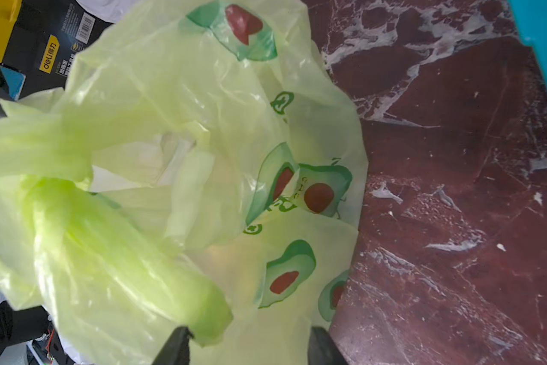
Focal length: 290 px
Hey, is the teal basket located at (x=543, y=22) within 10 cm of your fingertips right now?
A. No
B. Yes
A. No
